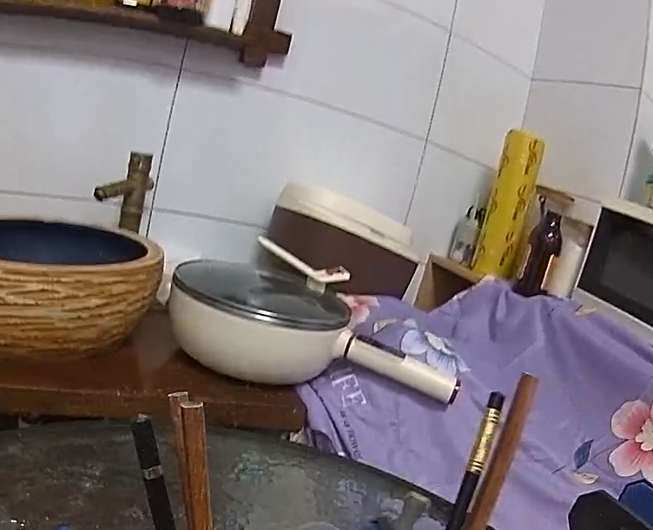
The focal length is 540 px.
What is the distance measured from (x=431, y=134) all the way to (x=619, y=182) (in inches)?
18.32

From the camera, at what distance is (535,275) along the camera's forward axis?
3.534 feet

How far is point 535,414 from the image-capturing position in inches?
33.49

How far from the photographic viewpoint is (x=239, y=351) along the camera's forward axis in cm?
72.0

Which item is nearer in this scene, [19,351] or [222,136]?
[19,351]

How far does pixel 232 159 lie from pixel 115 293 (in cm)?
50.5

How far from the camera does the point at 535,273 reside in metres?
1.078

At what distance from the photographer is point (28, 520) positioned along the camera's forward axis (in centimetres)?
36.0

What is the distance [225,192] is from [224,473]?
0.691 meters

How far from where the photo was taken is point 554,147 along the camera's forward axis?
49.98 inches

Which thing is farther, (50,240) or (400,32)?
(400,32)

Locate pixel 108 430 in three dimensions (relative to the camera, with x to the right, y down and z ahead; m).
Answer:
(-0.244, 0.182, 0.540)

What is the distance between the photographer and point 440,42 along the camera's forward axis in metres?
1.224

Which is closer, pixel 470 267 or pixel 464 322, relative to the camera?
pixel 464 322

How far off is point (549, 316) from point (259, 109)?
27.98 inches

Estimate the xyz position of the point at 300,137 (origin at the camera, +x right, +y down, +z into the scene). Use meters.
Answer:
(-0.049, -0.279, 1.142)

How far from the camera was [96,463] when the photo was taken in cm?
47.6
